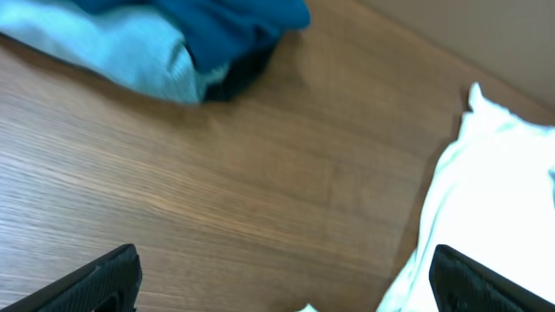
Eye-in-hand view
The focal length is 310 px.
Input: More than 12 cm between the camera and the spot at (229, 277)?
Output: yes
Input: Which object lies further away from the lens, the spot at (67, 290) or the spot at (480, 111)?
Output: spot at (480, 111)
Input: Work out how far the spot at (451, 50) is from the camera's viewpoint. [centimetres] Just the number.
Output: 51.2
